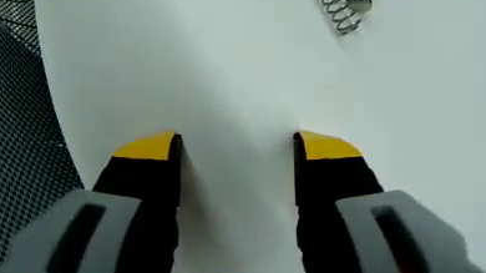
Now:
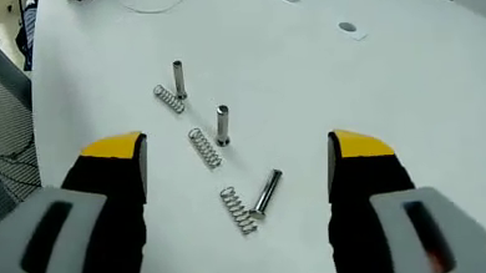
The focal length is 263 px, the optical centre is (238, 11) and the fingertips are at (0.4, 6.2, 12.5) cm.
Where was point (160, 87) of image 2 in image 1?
out of view
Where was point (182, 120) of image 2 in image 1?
out of view
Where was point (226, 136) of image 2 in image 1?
out of view
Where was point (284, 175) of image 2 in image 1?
out of view
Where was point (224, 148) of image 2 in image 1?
out of view
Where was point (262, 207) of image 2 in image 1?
out of view
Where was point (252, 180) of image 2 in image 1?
out of view
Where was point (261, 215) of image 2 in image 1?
[365, 1]
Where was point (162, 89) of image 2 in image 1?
out of view
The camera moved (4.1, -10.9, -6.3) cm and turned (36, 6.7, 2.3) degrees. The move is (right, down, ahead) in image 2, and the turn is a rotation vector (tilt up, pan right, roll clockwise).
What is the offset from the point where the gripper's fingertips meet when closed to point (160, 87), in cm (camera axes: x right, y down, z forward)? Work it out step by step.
Match in image 1: out of view, so can't triangulate
Depth ~ 33.9 cm
Right of the camera ~ -10.8 cm
Down from the camera ~ 10.5 cm
Offset = (right, down, depth) - fingertips = (-10.8, 10.5, 33.9) - (0.4, 6.2, 12.5) = (-11.2, 4.3, 21.4) cm
Would closing now pinch that exact spot? no
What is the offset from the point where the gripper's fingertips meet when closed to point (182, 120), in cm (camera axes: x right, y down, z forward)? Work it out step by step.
Match in image 1: out of view, so can't triangulate
Depth ~ 30.5 cm
Right of the camera ~ -7.1 cm
Down from the camera ~ 13.7 cm
Offset = (right, down, depth) - fingertips = (-7.1, 13.7, 30.5) - (0.4, 6.2, 12.5) = (-7.5, 7.5, 18.0) cm
Would closing now pinch that exact spot? no
